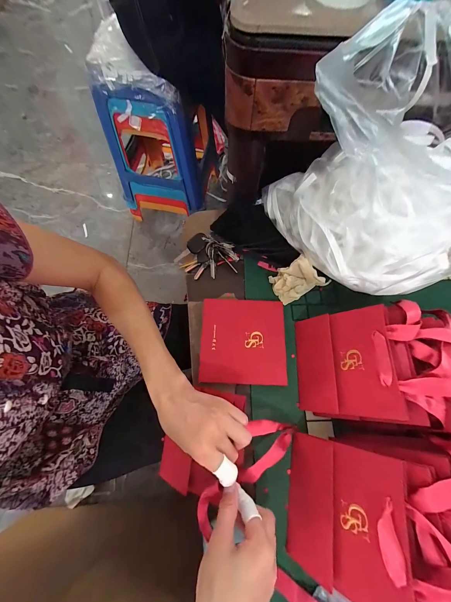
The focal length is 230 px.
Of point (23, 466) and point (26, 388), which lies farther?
point (23, 466)

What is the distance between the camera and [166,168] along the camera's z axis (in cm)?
114.9

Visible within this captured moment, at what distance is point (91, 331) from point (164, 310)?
15.2 cm

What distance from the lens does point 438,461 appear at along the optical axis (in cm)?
24.5

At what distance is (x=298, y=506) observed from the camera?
31.1 centimetres

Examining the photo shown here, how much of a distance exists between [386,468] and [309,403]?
0.112m

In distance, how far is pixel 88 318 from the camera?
0.470m

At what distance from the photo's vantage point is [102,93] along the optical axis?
26.72 inches

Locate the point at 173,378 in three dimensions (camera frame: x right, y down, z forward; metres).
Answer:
(-0.069, 0.103, 0.309)

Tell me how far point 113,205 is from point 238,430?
119.3 centimetres

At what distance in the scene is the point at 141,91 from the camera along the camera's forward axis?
618 millimetres

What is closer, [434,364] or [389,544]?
[389,544]

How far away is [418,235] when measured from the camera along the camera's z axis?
27.1 centimetres

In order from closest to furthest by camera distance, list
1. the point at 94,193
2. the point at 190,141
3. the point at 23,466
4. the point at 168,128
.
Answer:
1. the point at 23,466
2. the point at 168,128
3. the point at 190,141
4. the point at 94,193

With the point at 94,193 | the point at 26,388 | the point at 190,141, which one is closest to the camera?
the point at 26,388

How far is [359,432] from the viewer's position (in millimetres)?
341

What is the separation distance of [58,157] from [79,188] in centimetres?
21.3

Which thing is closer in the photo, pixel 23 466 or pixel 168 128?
pixel 23 466

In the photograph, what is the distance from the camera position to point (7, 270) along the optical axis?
0.248 m

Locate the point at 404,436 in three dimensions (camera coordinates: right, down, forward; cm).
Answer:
(23.4, 17.6, 30.2)

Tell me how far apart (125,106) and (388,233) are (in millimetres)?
802

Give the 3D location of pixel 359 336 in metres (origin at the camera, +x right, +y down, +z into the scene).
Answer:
(0.186, 0.049, 0.321)

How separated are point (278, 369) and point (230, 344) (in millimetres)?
86
